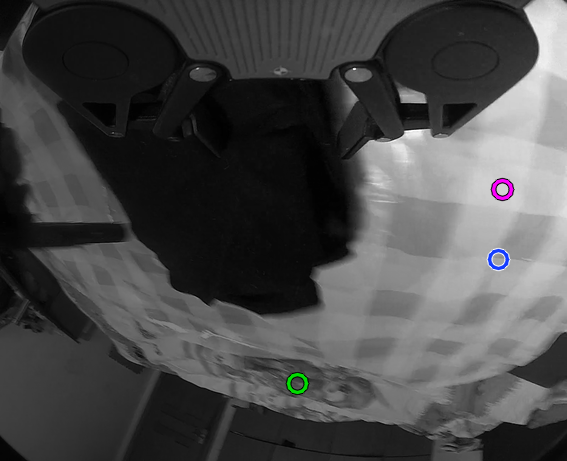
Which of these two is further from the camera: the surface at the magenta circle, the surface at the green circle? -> The surface at the green circle sits farther back.
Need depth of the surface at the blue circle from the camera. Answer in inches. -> Maybe 6.9 inches.
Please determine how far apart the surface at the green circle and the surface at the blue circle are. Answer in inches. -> About 20.2 inches, straight-line.
